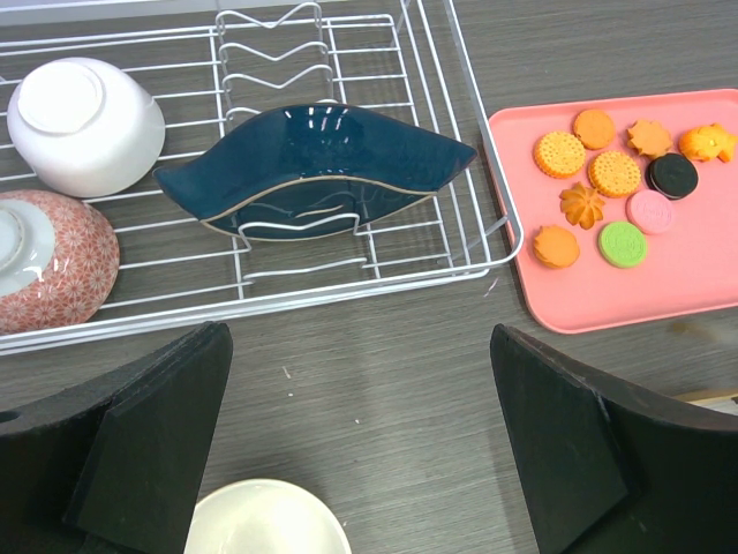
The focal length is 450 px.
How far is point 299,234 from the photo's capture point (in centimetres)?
33.2

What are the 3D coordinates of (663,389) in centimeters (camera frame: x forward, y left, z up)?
(37.8, -24.8, -9.3)

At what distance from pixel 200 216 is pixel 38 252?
11.3cm

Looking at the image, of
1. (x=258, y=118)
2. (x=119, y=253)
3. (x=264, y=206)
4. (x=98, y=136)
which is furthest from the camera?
(x=119, y=253)

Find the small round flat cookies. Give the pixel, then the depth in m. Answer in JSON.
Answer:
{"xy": [623, 173], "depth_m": 0.421}

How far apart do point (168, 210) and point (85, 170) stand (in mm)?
67

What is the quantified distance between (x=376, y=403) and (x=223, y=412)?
0.117 m

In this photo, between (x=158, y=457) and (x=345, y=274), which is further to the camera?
(x=345, y=274)

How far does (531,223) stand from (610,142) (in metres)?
0.122

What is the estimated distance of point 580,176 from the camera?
1.405ft

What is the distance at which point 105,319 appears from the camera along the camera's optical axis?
34.8 centimetres

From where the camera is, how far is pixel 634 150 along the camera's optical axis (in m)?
0.441

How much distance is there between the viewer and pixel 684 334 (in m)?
0.395

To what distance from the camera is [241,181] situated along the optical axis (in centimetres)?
26.5

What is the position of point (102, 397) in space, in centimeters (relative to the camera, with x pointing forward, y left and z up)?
(8.4, 5.0, -2.2)

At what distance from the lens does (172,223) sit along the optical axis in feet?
1.226

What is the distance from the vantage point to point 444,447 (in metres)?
0.349

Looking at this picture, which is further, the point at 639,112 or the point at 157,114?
the point at 639,112
